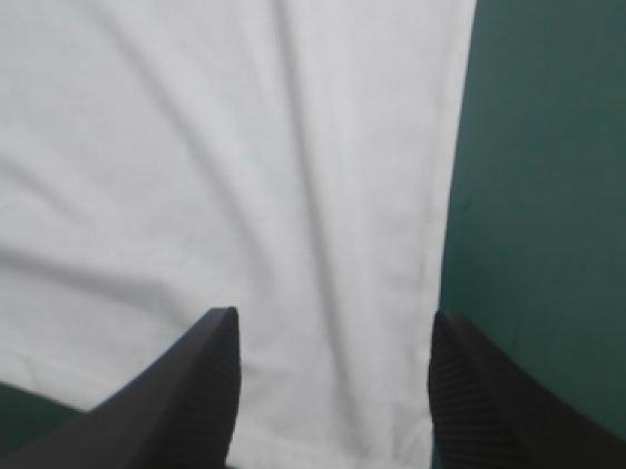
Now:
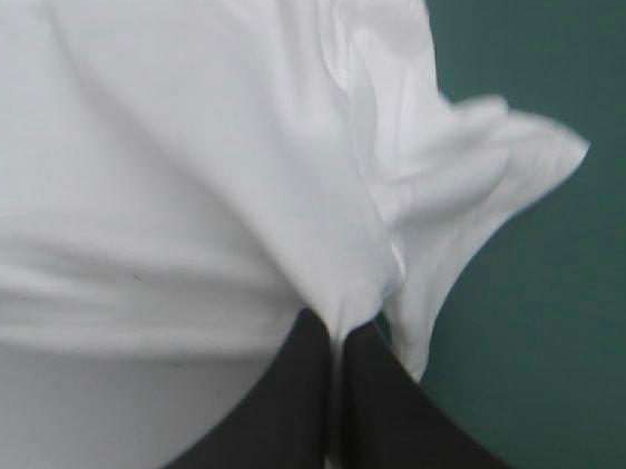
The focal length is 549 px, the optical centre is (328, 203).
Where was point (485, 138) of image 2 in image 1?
out of view
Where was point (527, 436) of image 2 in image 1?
out of view
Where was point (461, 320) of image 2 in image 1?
out of view
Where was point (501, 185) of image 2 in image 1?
out of view
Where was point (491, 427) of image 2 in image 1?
out of view
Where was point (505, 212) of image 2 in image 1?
out of view
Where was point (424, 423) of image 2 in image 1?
on the gripper
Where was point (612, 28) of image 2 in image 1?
out of view
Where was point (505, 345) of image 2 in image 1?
out of view
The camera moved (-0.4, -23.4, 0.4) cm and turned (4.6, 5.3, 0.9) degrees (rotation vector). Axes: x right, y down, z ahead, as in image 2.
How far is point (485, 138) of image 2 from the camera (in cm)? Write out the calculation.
Same point in image 1: out of view, so can't triangulate
Depth ~ 30.1 cm
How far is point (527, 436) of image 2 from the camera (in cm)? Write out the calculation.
Same point in image 1: out of view, so can't triangulate
Depth ~ 29.5 cm
